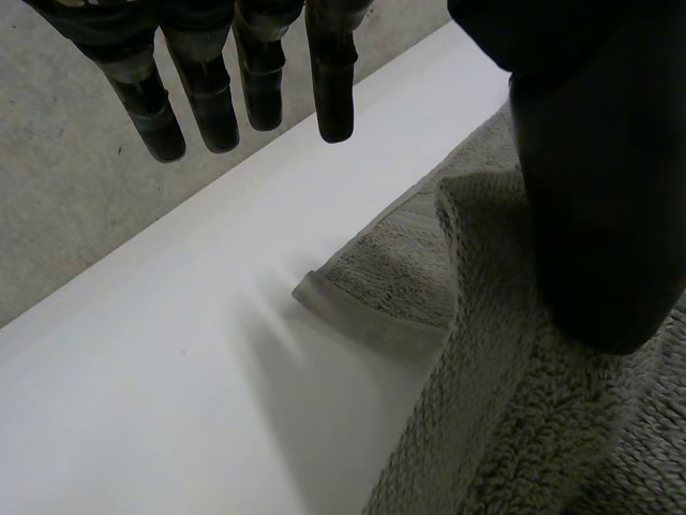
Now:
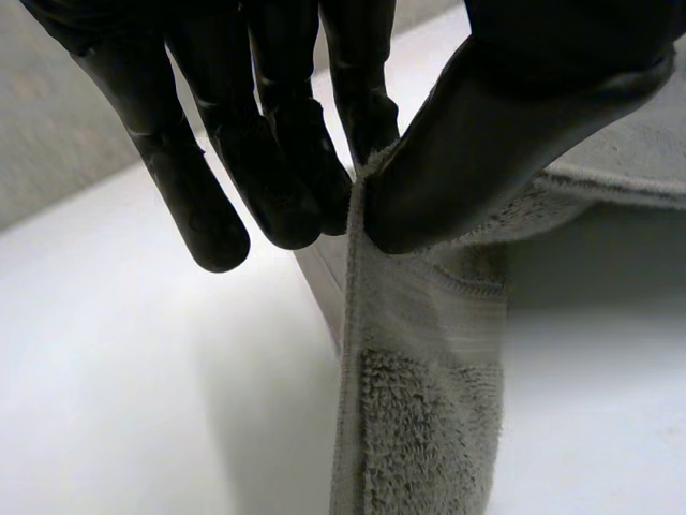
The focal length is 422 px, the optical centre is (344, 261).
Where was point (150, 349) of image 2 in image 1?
[93, 479]
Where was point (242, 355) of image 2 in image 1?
[209, 489]
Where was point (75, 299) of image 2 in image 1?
[37, 402]
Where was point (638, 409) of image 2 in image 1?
out of view
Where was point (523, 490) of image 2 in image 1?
out of view
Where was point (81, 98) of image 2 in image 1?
[77, 167]
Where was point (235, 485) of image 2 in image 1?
out of view
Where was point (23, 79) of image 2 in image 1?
[14, 157]
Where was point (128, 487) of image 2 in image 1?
out of view
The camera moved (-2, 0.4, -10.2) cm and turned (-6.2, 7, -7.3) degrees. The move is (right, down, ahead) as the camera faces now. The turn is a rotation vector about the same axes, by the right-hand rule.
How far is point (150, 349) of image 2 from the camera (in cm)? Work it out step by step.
In image 1: (93, 479)
Lens distortion: small
Corrected for the turn = (93, 479) rotated by (6.2, -7, 7.3) degrees = (7, 403)
Shift in x = 7 - 150 = -143 px
Pixels from centre = 7 - 344 = -337 px
Depth = (focal length × move right - pixels from centre × move ahead) / shift = (422 × (-2) - (-337) × (-10.2)) / (-143) = (-844 - 3437.4) / (-143) = -4281.4 / (-143) = 29.9 cm
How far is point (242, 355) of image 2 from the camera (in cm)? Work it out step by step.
In image 1: (209, 489)
Lens distortion: small
Corrected for the turn = (209, 489) rotated by (6.2, -7, 7.3) degrees = (132, 421)
Shift in x = 132 - 242 = -110 px
Pixels from centre = 132 - 344 = -212 px
Depth = (focal length × move right - pixels from centre × move ahead) / shift = (422 × (-2) - (-212) × (-10.2)) / (-110) = (-844 - 2162.4) / (-110) = -3006.4 / (-110) = 27.3 cm
